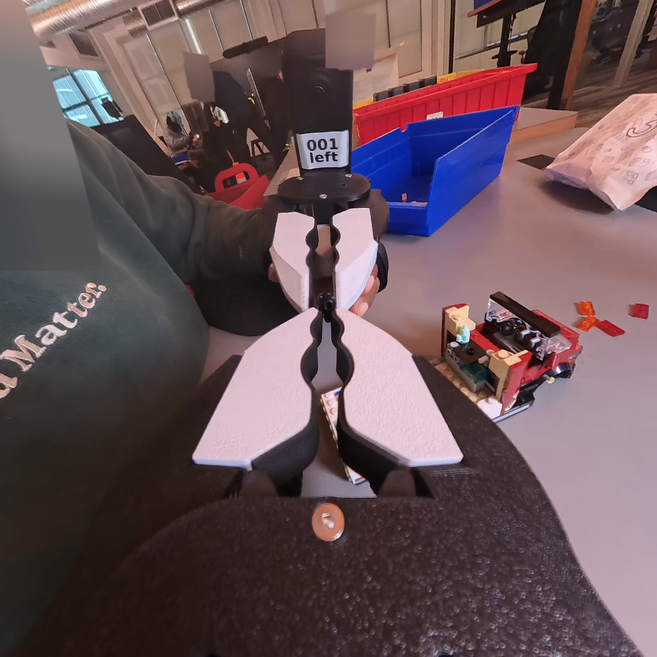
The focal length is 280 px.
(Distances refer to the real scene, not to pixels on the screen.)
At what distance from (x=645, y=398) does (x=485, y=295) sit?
140 millimetres

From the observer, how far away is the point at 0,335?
0.538 feet

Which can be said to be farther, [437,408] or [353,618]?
[437,408]

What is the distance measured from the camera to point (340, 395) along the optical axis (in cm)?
8.0

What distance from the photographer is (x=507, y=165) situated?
0.548 m

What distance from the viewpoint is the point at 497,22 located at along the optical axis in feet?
13.271

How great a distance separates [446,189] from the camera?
1.247ft

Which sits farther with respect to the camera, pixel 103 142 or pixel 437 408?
pixel 103 142

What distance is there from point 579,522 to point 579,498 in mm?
12

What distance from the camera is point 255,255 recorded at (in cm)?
37.4

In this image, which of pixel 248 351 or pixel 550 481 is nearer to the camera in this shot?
pixel 248 351

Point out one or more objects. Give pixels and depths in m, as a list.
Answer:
- red bin (444, 96): 0.663 m
- white bag (611, 156): 0.350 m
- red toy brick car (515, 355): 0.157 m

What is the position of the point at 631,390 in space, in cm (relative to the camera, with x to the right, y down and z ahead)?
(20.3, 4.2, 18.4)

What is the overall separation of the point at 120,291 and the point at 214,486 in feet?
0.854

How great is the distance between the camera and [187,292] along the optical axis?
35.6 centimetres

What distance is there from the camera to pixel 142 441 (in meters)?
0.228

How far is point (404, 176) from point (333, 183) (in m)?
0.487

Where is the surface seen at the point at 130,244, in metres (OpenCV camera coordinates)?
(-0.204, -0.087, 0.285)
